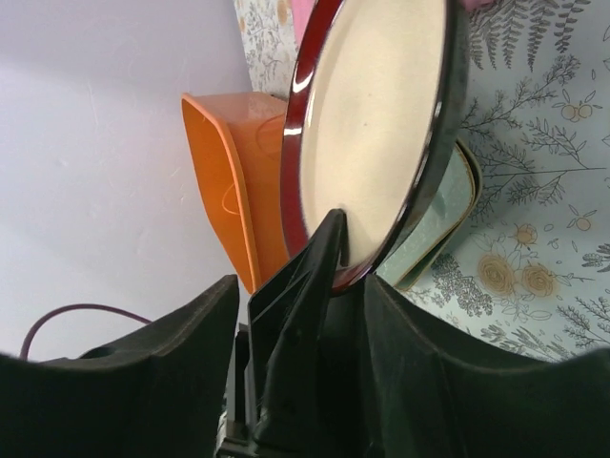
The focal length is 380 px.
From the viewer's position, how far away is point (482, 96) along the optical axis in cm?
30.2

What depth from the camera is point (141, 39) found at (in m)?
0.765

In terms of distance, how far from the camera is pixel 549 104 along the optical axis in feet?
0.836

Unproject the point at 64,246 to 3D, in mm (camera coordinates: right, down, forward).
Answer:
(-507, 28, 780)

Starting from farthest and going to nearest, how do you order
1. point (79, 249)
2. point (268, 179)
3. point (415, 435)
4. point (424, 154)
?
point (79, 249), point (268, 179), point (424, 154), point (415, 435)

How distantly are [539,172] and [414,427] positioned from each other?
0.261 metres

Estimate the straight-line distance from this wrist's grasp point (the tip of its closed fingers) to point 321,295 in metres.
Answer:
0.042

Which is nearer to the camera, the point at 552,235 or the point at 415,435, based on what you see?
the point at 415,435

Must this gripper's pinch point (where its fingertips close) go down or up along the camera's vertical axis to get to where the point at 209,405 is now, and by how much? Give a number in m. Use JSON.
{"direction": "down", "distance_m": 0.028}

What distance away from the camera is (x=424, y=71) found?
6.97 inches

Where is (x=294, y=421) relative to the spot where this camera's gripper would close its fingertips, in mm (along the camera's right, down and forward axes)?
(-3, 53, -7)

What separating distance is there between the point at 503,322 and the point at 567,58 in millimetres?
226

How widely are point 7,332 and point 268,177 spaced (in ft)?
2.304

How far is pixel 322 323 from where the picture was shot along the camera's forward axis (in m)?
0.182

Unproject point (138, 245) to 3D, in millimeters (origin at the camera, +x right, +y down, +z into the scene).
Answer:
(-373, 28, 836)

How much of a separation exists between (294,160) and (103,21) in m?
0.684

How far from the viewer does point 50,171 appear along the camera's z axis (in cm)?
74.6

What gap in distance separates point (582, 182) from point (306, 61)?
8.29 inches

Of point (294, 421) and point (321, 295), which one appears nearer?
point (294, 421)

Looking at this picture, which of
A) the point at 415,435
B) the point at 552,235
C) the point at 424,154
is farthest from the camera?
the point at 552,235

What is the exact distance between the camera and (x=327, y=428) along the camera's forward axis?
0.540 ft

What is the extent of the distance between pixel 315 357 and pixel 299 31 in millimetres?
484

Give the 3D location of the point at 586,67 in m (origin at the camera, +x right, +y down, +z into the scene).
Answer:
(0.174, -0.102, 0.229)

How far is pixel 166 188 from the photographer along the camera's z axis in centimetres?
83.5

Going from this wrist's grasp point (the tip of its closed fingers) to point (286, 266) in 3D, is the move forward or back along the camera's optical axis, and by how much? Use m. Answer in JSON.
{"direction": "forward", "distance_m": 0.078}

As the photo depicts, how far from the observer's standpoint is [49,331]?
0.797 meters

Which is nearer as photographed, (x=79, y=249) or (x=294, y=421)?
(x=294, y=421)
